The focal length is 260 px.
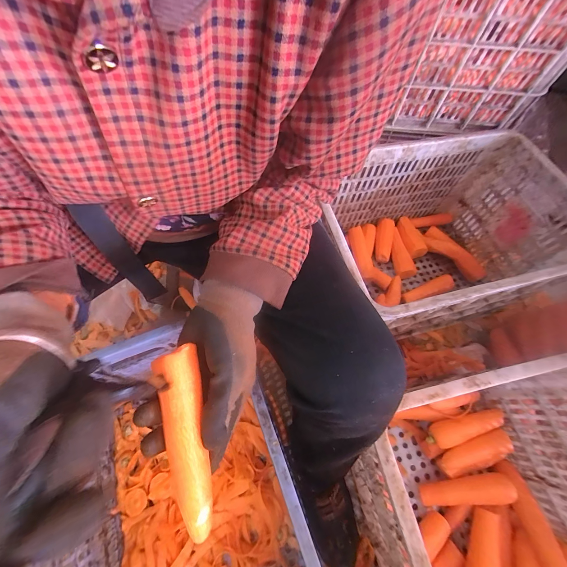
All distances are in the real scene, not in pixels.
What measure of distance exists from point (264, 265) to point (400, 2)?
0.192m

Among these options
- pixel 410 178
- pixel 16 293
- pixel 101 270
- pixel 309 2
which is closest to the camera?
pixel 309 2

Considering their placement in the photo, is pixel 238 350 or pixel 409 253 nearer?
pixel 238 350

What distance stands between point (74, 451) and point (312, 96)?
25.4 cm

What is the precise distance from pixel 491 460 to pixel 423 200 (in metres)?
0.606

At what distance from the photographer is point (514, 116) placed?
0.598m

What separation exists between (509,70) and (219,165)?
667 millimetres

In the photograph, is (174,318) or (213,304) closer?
(213,304)

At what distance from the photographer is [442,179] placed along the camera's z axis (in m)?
0.659

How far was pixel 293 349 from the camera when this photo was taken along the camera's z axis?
0.835ft

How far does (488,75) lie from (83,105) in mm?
709

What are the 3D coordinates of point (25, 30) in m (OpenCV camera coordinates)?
(-0.133, -0.130, 0.135)

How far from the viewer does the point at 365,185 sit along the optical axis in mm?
616

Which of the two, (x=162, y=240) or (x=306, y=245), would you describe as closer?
(x=306, y=245)

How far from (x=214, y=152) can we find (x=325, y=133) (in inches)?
3.55

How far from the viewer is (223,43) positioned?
15.5 centimetres

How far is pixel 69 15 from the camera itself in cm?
12.5

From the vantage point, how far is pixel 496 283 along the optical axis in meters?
0.392

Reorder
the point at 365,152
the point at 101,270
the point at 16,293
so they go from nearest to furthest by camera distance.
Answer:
the point at 16,293 → the point at 365,152 → the point at 101,270

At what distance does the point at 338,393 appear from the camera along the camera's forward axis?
0.223 m

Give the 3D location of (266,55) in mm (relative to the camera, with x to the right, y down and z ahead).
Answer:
(-10, -136, 156)

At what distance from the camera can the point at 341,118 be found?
18.5 centimetres

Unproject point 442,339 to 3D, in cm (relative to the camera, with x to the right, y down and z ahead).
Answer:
(39.0, 13.6, 64.1)
